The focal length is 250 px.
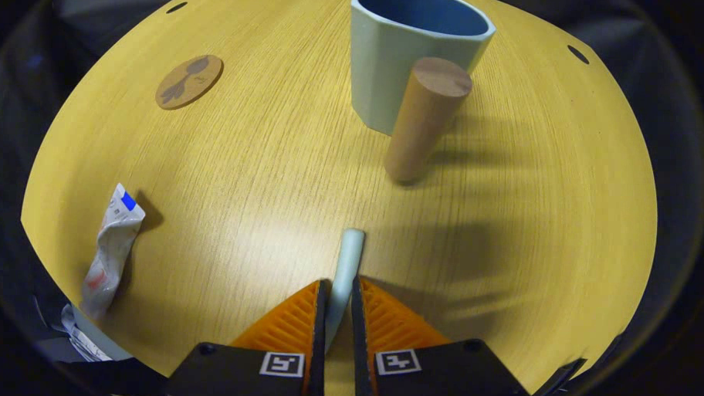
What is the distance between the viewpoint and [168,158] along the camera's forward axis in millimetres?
170

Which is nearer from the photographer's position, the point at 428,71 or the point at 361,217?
the point at 428,71

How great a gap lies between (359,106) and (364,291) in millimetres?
139

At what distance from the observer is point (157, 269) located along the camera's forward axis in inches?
5.72

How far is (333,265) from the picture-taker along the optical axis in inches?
5.96

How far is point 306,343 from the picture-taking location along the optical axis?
8.4 cm

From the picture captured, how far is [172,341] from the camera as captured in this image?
129mm

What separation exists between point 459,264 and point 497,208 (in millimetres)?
55

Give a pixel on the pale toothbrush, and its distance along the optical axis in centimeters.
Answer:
(348, 262), 14.5 centimeters

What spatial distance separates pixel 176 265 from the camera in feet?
0.483

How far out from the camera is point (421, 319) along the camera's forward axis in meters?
0.099

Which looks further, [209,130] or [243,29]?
[243,29]

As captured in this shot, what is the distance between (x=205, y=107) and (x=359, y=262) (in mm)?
199

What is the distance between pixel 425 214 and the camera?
160 millimetres

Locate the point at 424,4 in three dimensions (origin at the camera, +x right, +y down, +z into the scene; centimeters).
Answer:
(5.2, -14.3, 10.9)

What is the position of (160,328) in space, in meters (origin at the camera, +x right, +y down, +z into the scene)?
(-0.155, 0.129, 0.131)

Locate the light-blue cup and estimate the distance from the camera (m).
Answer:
[410, 54], 0.093 m

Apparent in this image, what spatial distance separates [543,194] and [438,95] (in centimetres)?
16.7

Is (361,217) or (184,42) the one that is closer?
(361,217)
